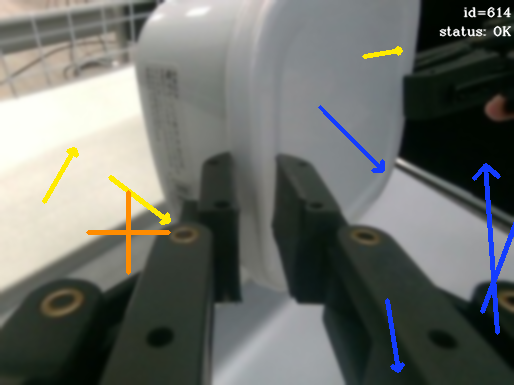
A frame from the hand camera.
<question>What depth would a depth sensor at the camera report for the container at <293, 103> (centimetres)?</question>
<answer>approximately 13.9 cm</answer>
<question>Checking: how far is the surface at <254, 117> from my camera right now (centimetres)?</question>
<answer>approximately 11.2 cm</answer>
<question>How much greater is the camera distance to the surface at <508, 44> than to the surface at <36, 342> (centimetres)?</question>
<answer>approximately 14.5 cm</answer>
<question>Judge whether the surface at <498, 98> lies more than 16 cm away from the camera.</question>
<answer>yes</answer>
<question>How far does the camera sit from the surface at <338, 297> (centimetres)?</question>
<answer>approximately 7.7 cm</answer>
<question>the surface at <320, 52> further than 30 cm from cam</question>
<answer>no</answer>
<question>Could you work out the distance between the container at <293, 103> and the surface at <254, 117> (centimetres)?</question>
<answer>approximately 3.3 cm</answer>
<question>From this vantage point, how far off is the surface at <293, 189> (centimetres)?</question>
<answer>approximately 9.2 cm</answer>
